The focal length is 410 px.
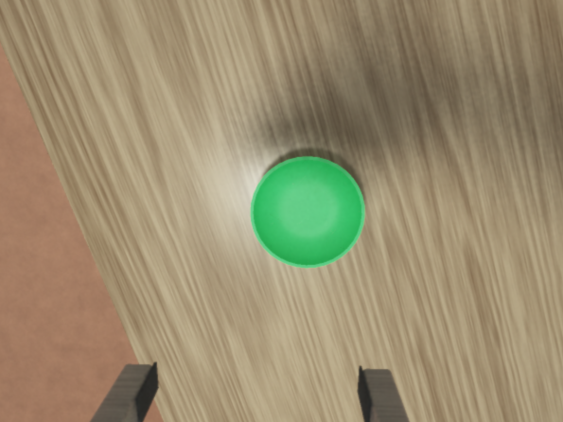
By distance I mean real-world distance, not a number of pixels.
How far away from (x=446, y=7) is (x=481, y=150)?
136 millimetres

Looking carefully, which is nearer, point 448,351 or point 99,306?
point 448,351

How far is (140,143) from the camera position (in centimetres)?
41.1

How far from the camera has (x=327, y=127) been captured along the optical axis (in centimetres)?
39.6

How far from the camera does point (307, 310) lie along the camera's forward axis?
44.1 cm

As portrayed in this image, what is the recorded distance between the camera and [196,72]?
1.287ft

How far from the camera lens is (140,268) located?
1.447 ft

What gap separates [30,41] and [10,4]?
3.6cm

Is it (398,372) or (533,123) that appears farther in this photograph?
(398,372)

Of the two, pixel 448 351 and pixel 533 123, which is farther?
pixel 448 351

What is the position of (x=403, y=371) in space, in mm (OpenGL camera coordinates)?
(134, -176, -450)

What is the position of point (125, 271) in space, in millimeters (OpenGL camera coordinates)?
(-168, -65, -443)

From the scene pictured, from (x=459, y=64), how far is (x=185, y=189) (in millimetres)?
289

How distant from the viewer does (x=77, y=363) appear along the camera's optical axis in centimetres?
154.3

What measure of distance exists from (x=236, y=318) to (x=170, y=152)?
189 mm

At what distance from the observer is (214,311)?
1.468ft

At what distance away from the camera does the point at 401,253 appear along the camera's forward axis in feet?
1.38
